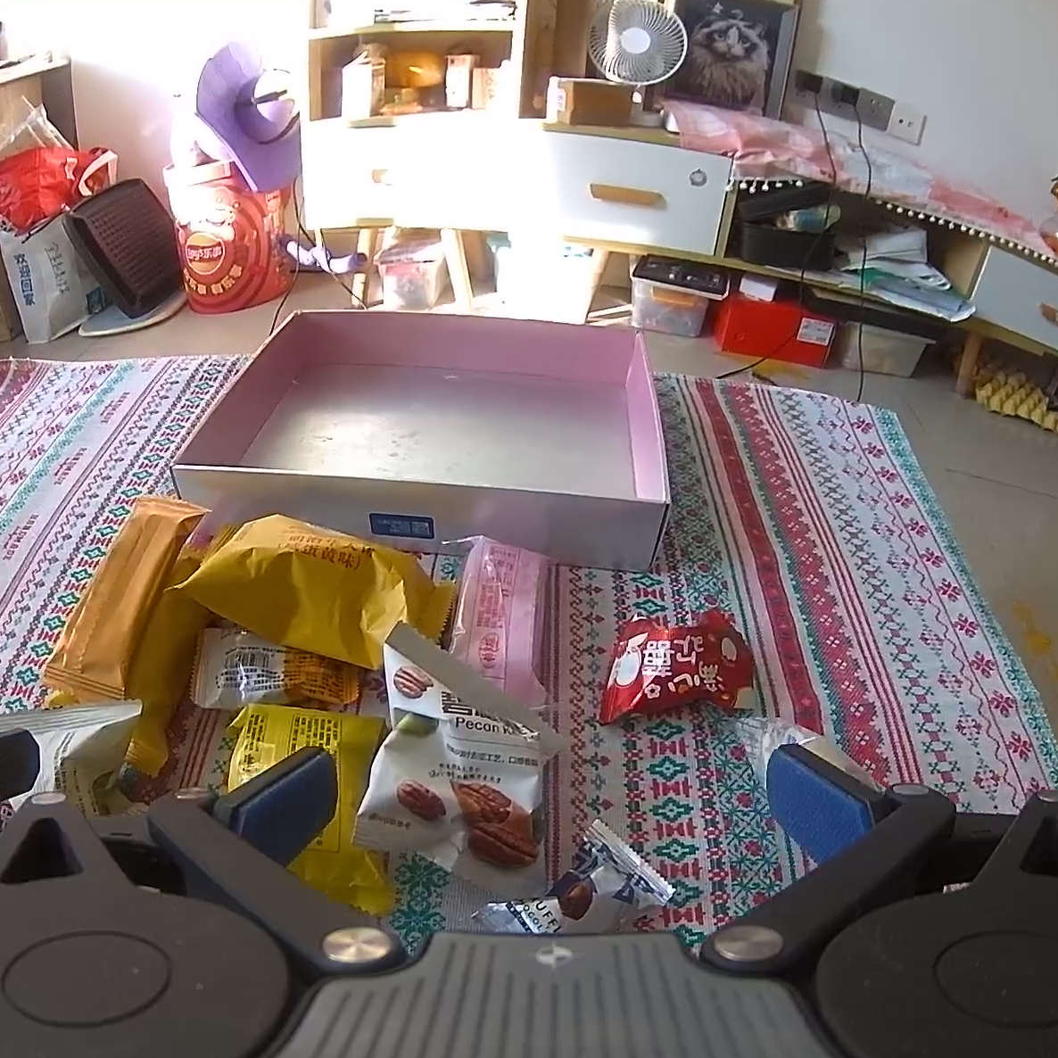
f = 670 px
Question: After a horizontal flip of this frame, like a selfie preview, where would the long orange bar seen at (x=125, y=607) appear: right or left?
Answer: Right.

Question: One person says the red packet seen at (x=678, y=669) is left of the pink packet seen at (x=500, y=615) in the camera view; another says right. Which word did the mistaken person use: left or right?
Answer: Left.

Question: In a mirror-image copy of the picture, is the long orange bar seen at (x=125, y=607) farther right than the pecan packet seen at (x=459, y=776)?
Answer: Yes.

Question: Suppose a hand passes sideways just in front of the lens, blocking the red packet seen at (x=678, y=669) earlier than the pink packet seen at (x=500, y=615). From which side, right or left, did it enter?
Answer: Right.

